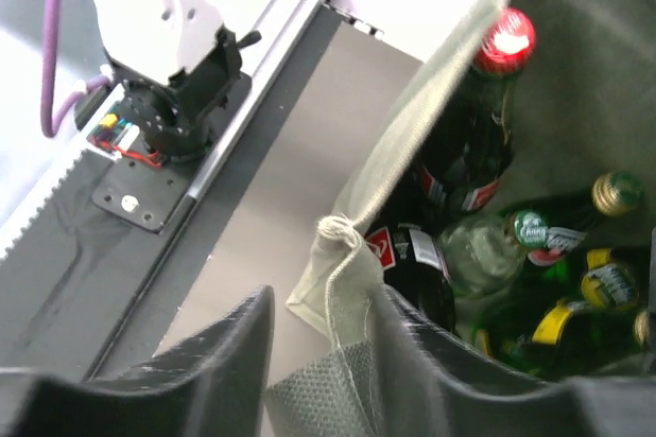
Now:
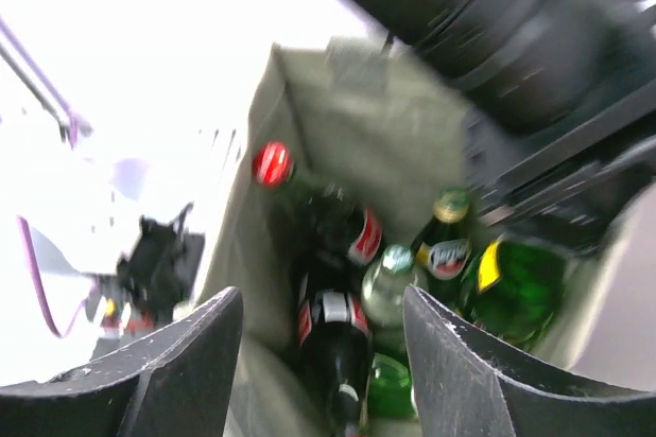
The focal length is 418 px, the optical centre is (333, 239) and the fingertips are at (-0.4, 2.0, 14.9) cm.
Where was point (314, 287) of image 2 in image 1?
[395, 215]
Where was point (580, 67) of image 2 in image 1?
out of view
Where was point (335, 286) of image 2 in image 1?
[421, 222]
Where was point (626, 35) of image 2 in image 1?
out of view
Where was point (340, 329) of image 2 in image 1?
[429, 274]
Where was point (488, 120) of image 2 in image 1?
out of view
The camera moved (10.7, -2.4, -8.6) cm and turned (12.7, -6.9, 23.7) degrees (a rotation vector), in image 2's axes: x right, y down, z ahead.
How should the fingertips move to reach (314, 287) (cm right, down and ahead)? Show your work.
Same point in image 1: (395, 215)
Lens distortion: small
With the camera's turn undone = (395, 215) rotated by (-12.7, 6.9, -23.7) degrees = (451, 272)
Shift in x = 451 - 314 = 137 px
Pixels from centre = 451 - 333 = 118 px
Depth = (focal length * move right - pixels from centre * move ahead) / shift = (418 * 10.7 - 118 * (-8.6)) / 137 = (4472.6 - (-1014.8)) / 137 = 5487.4 / 137 = 40.1 cm
Right of the camera = (x - centre x) * depth / focal length = (314 - 333) * 40.1 / 418 = -1.8 cm
Down from the camera = (y - centre y) * depth / focal length = (287 - 239) * 40.1 / 418 = 4.6 cm
Offset = (right, down, depth) - fingertips = (-1.8, 4.6, 40.1) - (-0.4, 2.0, 14.9) = (-1.4, 2.6, 25.2) cm
Between the fingers? no
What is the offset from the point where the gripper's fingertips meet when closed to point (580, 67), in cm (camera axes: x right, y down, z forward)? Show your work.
Same point in image 1: out of view, so can't triangulate
Depth by eye: about 13.8 cm
Right of the camera: about 8.3 cm
Down from the camera: about -5.8 cm
Offset = (right, down, depth) - fingertips = (8.3, -5.8, 13.8) - (-0.4, 2.0, 14.9) = (8.7, -7.8, -1.1) cm
Between the fingers? no
